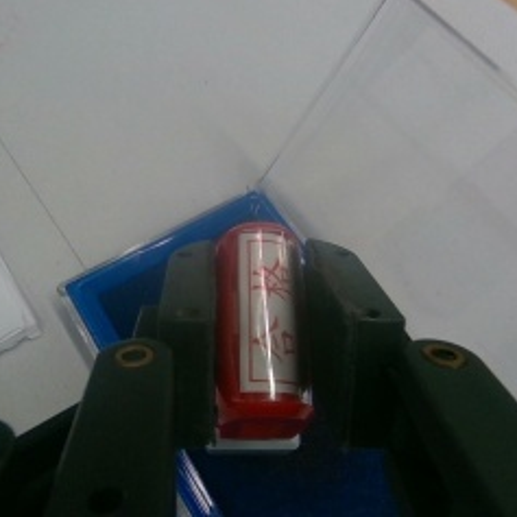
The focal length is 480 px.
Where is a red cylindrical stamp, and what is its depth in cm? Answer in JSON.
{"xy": [265, 409], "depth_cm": 8.9}
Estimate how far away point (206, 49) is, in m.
0.24
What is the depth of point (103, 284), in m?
0.16
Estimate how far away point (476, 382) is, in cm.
6.5
